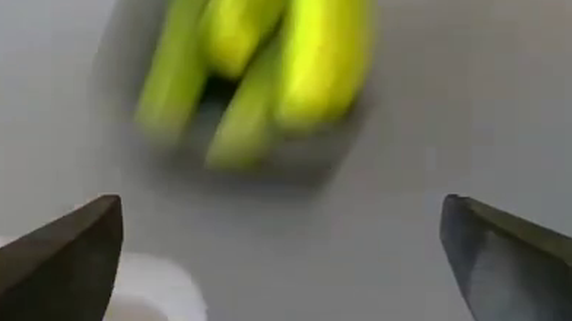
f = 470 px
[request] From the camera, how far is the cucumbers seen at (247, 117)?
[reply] around 25.0 centimetres
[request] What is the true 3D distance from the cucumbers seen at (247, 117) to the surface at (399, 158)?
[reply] around 10.9 centimetres
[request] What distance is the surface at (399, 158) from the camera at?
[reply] around 30.5 centimetres
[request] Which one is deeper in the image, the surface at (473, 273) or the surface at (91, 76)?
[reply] the surface at (91, 76)
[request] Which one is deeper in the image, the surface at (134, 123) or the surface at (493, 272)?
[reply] the surface at (134, 123)
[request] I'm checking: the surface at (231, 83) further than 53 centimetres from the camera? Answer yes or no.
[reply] no
